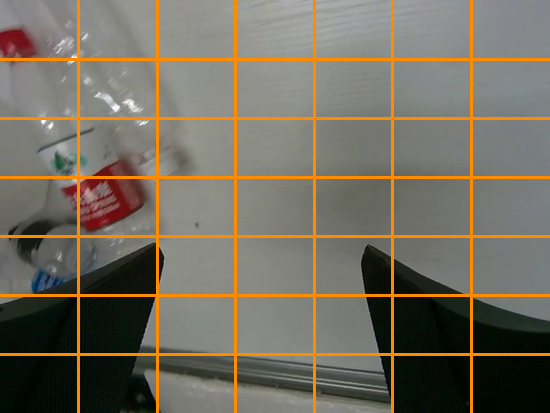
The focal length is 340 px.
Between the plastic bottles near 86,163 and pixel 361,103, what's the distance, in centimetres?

around 25.7 cm

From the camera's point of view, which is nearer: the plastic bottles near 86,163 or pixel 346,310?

the plastic bottles near 86,163

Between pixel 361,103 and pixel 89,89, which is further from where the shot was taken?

pixel 89,89

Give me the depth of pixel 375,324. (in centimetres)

around 12.9 cm

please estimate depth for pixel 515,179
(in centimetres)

around 27.0 cm

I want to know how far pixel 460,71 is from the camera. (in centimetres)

around 24.7 cm

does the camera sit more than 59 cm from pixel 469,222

no

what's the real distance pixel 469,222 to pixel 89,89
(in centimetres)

around 39.0 cm

